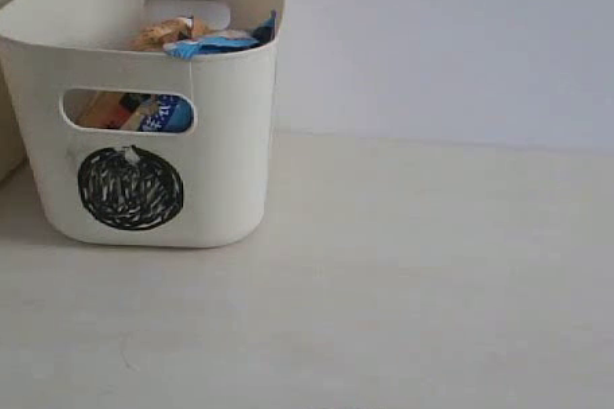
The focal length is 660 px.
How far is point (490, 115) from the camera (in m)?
0.644
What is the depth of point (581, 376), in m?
0.401
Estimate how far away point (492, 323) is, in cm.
43.5
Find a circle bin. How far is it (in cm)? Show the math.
Pixel: (201, 158)
Opposite edges: (18, 117), (271, 117)
Size in pixels = 271 - 18 = 253 px
True size: about 15.7 cm
Depth = focal length * true size / size in pixels = 660 * 15.7 / 253 = 41.0 cm
